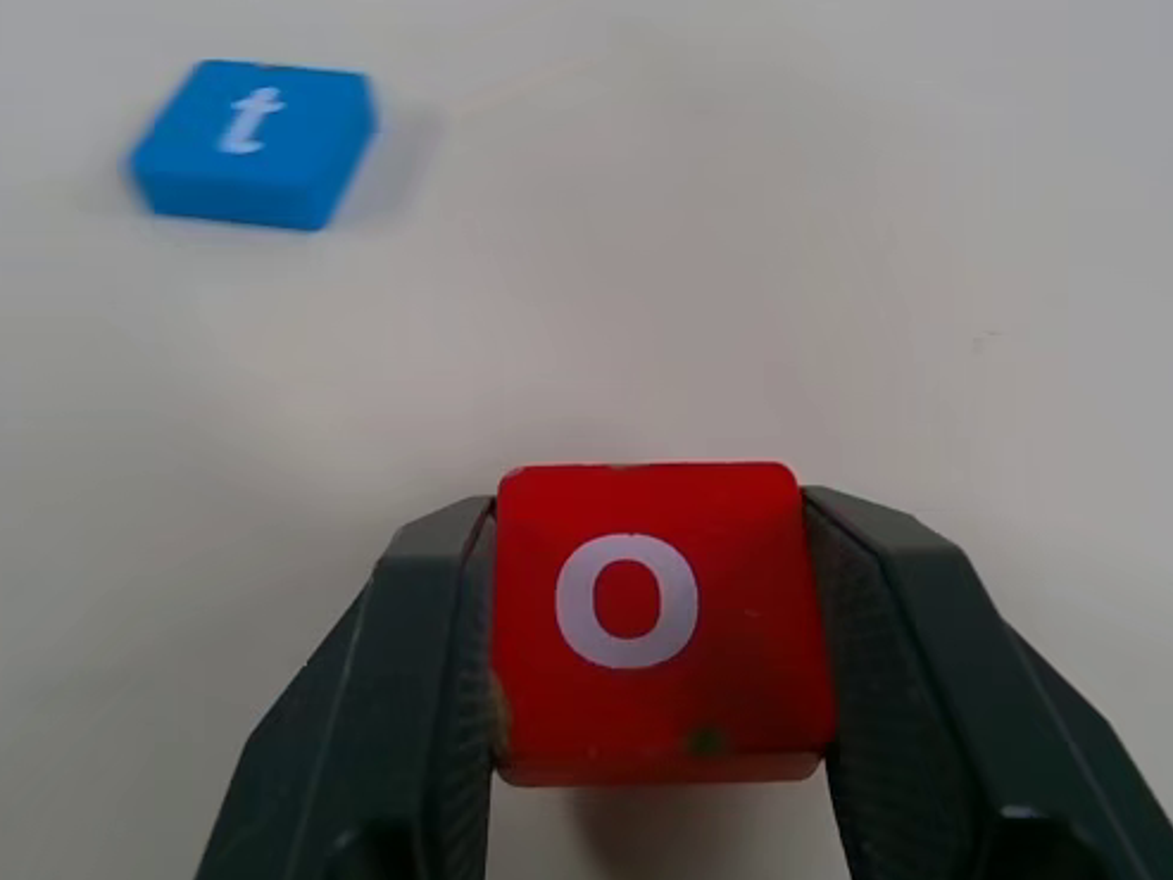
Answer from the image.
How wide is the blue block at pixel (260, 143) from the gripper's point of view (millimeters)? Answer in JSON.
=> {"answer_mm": 36}
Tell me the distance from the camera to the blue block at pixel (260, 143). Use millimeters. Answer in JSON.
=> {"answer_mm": 160}
